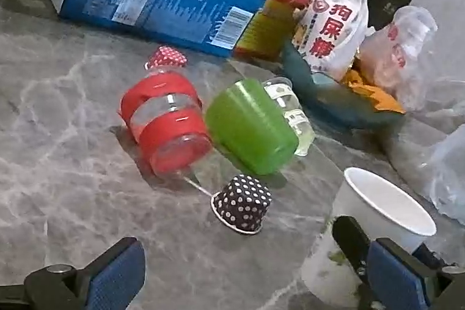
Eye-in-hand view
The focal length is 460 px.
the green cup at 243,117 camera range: 45.2 centimeters.
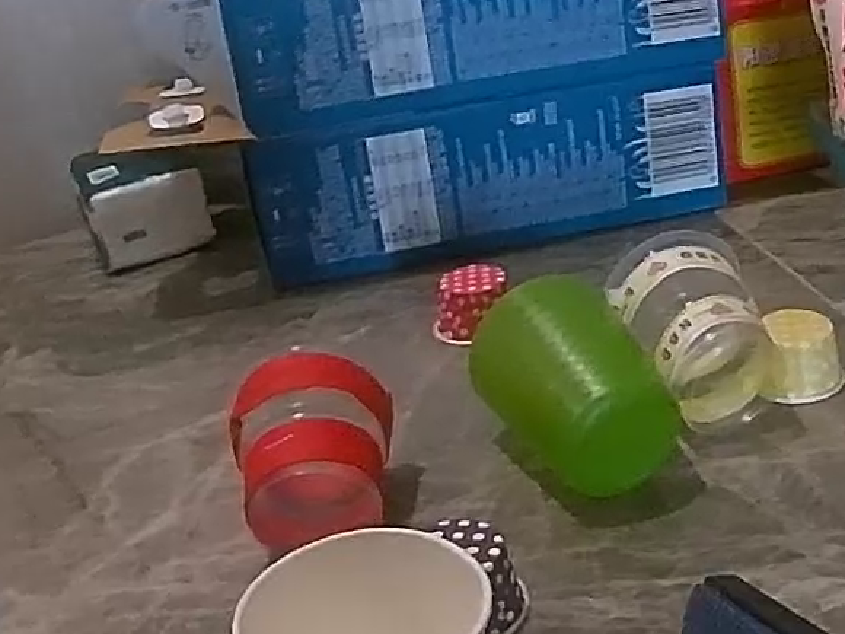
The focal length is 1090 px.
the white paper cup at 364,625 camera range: 31.2 centimeters.
